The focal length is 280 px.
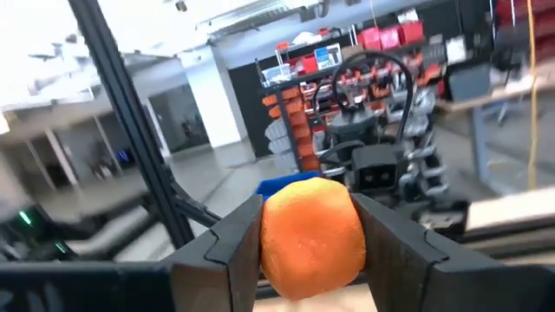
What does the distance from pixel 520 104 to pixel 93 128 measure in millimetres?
6325

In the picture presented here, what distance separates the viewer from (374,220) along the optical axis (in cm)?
8.2

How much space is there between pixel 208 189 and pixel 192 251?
13.880 feet

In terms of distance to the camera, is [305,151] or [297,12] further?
[297,12]

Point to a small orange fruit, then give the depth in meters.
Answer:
(312, 233), 0.089 meters

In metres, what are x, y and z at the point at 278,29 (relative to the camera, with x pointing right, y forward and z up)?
(-0.003, 4.708, 2.172)

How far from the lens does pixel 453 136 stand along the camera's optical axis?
3432 mm

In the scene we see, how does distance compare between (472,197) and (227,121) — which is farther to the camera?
(227,121)

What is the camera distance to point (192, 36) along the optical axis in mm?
4890

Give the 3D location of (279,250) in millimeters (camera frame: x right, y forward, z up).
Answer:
(0, 89, -30)

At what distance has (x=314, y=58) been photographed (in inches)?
80.86

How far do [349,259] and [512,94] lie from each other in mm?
2216

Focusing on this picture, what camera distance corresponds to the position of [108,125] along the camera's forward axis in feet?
15.365

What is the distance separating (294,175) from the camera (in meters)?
2.629

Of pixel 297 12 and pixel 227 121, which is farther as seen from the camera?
pixel 227 121

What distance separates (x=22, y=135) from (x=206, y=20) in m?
3.422

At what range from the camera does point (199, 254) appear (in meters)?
0.060

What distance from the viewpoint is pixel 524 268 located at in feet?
0.124
